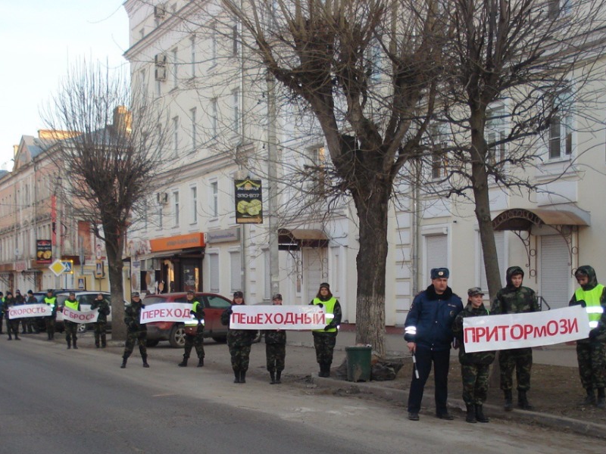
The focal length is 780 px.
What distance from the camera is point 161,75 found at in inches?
1511

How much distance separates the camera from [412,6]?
454 inches

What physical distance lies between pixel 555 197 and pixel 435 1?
358 inches

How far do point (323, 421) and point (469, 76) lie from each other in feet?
16.7

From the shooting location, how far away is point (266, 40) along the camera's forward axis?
44.8ft

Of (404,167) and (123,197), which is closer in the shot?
(404,167)

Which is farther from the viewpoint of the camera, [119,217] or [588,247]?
[119,217]

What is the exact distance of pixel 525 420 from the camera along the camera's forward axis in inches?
386

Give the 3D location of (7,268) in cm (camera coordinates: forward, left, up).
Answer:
(6977, 2677, -381)

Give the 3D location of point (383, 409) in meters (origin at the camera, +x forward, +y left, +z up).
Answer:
(11.01, -1.14, -2.58)

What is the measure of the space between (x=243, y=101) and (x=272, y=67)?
6930mm

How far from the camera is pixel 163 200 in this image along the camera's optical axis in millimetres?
40247

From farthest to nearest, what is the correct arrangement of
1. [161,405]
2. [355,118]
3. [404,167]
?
[404,167] > [355,118] > [161,405]

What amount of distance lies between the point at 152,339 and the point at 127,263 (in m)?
24.0

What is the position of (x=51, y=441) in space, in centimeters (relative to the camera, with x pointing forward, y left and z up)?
(862, 281, -240)

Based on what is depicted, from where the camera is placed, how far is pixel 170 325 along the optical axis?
21.6 metres

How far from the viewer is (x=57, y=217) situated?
48363mm

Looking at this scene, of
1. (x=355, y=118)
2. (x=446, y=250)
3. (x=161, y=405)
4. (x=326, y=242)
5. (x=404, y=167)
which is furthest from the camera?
(x=326, y=242)

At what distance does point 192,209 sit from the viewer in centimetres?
3839

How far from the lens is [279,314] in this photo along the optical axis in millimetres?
14158

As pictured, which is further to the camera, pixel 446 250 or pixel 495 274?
pixel 446 250

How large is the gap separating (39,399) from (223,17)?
7901mm

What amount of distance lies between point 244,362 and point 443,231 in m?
10.4
